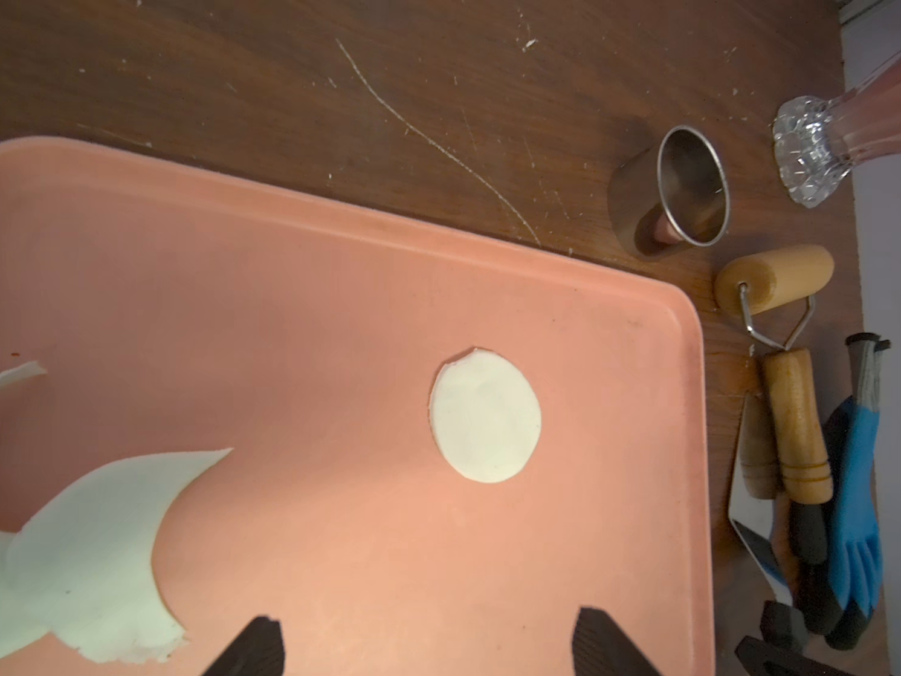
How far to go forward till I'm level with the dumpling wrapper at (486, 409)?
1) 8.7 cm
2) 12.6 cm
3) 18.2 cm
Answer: 2
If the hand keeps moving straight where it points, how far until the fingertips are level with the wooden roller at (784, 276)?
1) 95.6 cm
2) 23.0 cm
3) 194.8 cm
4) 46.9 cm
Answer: 2
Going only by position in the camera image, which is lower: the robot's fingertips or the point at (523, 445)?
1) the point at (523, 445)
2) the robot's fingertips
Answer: 2
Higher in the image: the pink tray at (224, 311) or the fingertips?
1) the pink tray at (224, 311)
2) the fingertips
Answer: 1
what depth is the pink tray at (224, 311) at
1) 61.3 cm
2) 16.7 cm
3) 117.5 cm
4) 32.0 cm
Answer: 2
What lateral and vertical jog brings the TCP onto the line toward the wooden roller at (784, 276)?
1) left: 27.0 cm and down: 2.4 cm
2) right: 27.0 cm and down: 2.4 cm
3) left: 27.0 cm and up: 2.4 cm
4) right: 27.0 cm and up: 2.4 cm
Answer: 4
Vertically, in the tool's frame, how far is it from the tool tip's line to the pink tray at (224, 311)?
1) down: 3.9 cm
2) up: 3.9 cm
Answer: 2
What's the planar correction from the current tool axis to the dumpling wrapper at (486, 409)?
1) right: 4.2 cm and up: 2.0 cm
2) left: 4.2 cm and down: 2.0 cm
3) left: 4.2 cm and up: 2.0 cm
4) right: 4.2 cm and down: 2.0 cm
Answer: 4
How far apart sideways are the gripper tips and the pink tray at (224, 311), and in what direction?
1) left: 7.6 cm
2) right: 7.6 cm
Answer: 1
